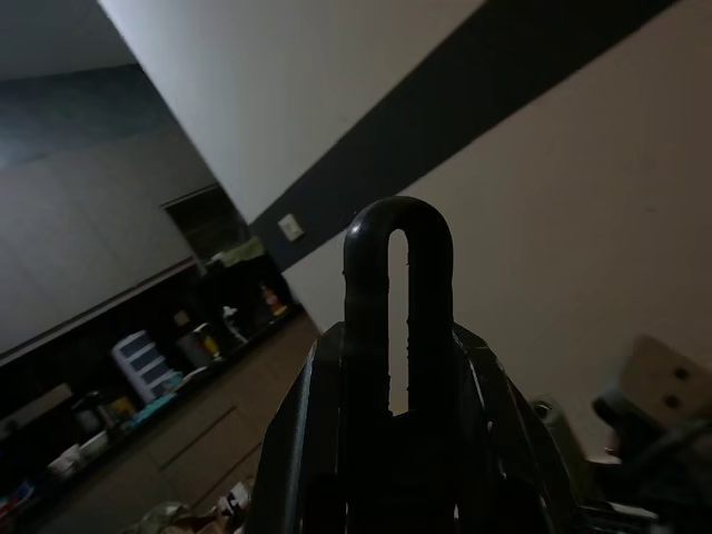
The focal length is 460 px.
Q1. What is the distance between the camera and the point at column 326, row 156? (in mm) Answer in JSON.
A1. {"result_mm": 1246}

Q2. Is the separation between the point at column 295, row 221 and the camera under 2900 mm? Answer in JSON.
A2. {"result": true}

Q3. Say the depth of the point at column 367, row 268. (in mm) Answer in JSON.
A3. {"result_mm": 83}

